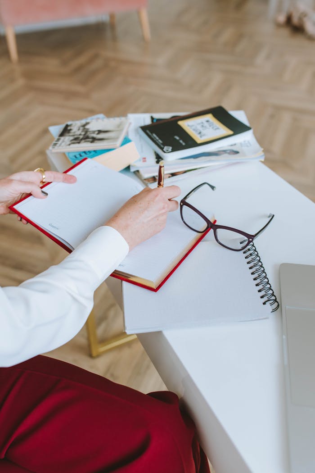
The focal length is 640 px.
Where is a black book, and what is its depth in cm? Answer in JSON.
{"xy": [194, 133], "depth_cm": 118.2}
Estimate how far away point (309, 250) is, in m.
0.969
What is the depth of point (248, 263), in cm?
92.1
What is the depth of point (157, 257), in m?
0.918
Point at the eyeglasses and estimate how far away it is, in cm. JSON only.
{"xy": [206, 224], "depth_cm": 97.2}
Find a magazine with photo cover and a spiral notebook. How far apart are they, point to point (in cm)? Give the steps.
Magazine with photo cover: pixel (91, 134), depth ≈ 117.9 cm
Spiral notebook: pixel (203, 292), depth ≈ 88.0 cm
Offset in the image plane ≈ 32.4 cm
Depth offset = 117.9 - 88.0 = 29.9 cm
Distance = √(offset in the image plane² + depth offset²) = √(32.4² + 29.9²) = 44.1 cm
